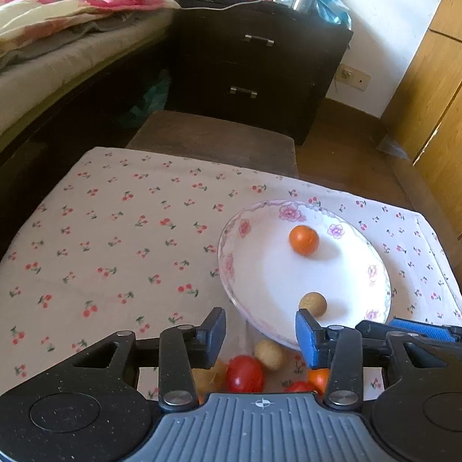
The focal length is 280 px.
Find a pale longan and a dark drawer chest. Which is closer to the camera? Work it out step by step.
Pale longan: at (270, 355), depth ≈ 21.1 cm
Dark drawer chest: at (260, 68), depth ≈ 75.8 cm
Comparison: 21.1 < 75.8
Closer to the camera: pale longan
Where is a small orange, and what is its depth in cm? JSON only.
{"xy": [303, 239], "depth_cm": 29.5}
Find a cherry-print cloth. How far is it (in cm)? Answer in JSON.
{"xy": [113, 259], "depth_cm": 24.4}
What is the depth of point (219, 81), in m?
0.79
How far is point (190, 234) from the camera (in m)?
0.29
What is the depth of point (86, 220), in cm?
25.9
